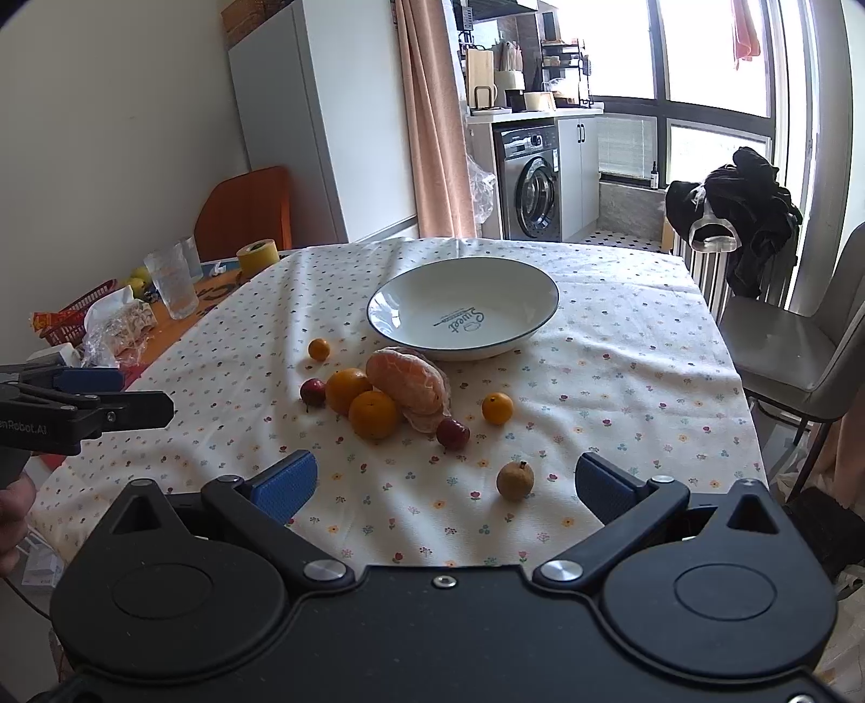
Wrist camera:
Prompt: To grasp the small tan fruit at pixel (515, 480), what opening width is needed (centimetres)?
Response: approximately 2.5 cm

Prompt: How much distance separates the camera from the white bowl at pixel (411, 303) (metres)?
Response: approximately 0.482 m

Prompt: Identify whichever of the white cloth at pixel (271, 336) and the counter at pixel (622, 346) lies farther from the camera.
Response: the white cloth

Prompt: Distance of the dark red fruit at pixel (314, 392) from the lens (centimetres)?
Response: approximately 35.9 cm

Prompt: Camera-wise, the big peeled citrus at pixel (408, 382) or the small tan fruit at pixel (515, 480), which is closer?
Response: the small tan fruit

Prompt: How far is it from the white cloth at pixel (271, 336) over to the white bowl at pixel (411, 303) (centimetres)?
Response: approximately 19.0 cm

